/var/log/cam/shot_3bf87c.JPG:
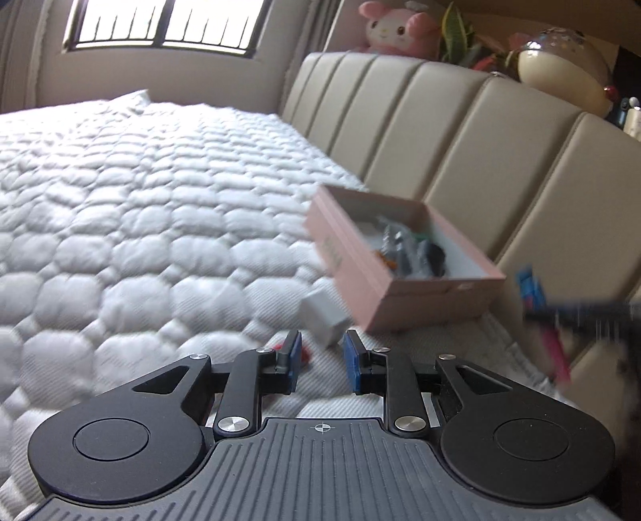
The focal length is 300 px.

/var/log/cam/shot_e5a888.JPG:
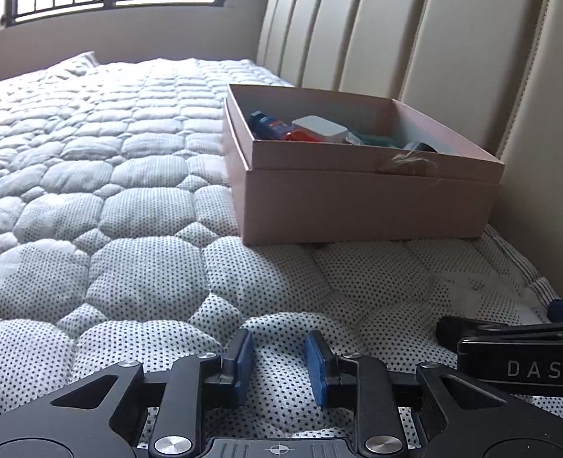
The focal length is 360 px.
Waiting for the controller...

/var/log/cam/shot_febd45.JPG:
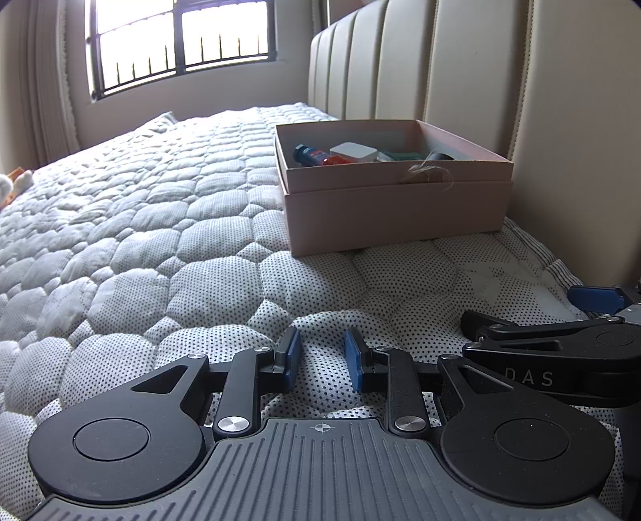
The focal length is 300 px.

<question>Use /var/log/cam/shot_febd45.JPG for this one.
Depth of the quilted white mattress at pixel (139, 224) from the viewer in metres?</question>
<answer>0.286 meters</answer>
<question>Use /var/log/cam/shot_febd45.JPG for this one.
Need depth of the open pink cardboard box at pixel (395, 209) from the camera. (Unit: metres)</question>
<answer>0.220 meters</answer>
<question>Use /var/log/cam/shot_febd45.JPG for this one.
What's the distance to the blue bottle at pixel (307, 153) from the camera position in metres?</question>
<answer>0.308 meters</answer>
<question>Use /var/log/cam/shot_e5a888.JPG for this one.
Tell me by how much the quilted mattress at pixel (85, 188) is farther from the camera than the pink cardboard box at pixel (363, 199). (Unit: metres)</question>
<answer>0.046 meters</answer>
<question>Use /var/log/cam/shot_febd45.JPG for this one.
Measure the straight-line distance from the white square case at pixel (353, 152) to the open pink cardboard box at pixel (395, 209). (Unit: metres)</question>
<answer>0.114 meters</answer>
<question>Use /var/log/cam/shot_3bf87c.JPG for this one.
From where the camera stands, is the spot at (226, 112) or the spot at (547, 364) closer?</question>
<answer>the spot at (547, 364)</answer>
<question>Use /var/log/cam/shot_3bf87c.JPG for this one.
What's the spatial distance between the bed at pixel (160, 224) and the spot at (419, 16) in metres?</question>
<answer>1.118 meters</answer>
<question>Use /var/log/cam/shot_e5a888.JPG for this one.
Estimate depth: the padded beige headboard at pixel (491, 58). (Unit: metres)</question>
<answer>0.284 meters</answer>
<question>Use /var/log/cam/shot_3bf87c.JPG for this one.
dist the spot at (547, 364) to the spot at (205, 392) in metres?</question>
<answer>0.411 meters</answer>
